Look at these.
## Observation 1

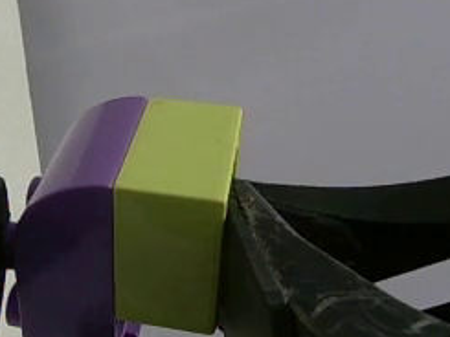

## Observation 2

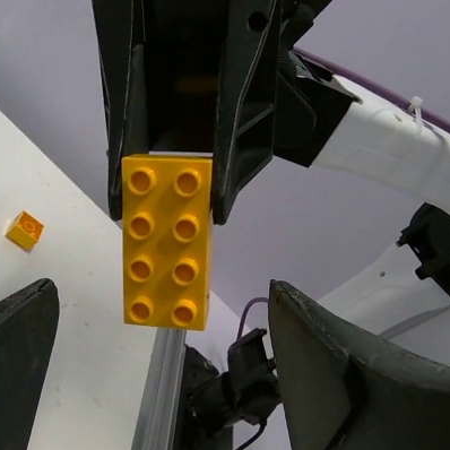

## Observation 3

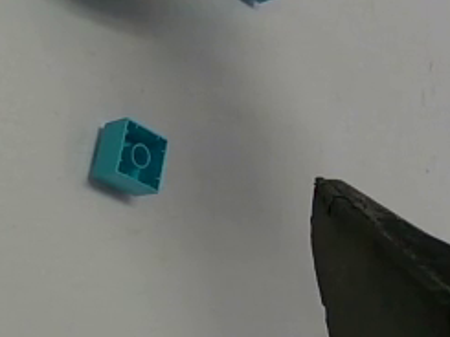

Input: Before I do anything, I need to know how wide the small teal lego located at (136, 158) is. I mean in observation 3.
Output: 3.9 cm
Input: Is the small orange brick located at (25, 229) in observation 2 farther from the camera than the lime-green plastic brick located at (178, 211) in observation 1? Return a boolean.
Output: True
